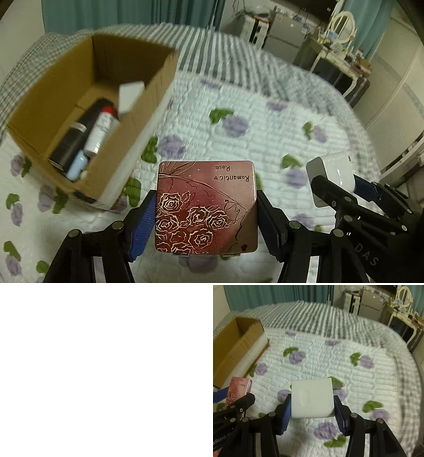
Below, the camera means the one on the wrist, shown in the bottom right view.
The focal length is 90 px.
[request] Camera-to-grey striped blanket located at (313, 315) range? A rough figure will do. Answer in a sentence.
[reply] The depth at the grey striped blanket located at (313, 315) is 0.33 metres.
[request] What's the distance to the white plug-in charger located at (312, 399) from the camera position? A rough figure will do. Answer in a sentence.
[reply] The white plug-in charger located at (312, 399) is at a depth of 0.10 metres.
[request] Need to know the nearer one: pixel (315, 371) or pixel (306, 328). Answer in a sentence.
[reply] Between pixel (315, 371) and pixel (306, 328), the one closer to the camera is pixel (315, 371).
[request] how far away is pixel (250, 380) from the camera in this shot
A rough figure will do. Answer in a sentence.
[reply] Relative to the camera, pixel (250, 380) sits at a depth of 0.11 metres.
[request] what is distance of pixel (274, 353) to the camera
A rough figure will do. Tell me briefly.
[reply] Along the camera's viewing axis, pixel (274, 353) is 0.26 metres out.
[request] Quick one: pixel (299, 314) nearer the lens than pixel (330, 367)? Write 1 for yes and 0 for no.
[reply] 0
